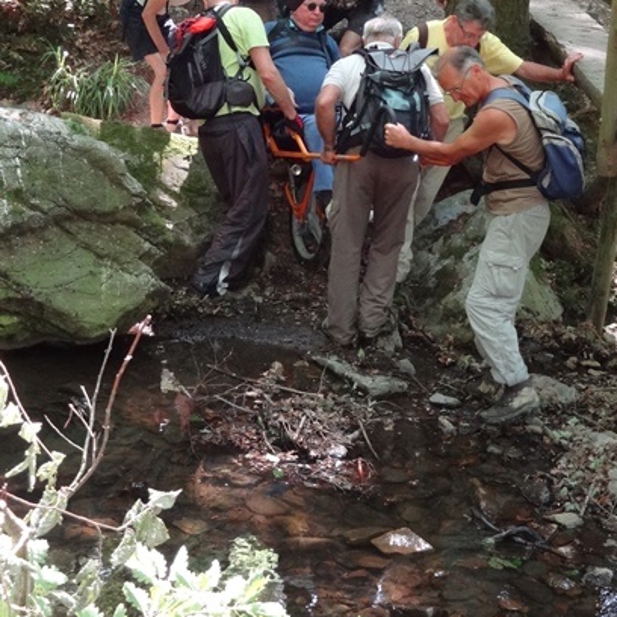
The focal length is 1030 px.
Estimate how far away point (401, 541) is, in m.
4.777
